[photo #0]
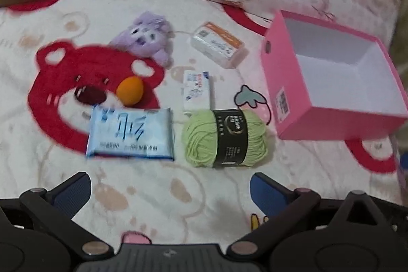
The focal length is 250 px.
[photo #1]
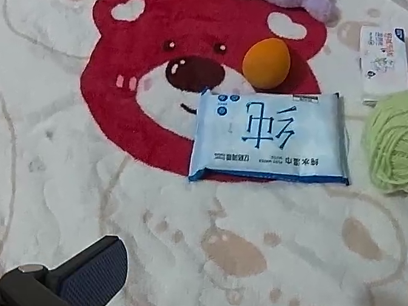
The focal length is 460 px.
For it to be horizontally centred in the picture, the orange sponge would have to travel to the left.
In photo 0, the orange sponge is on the left.
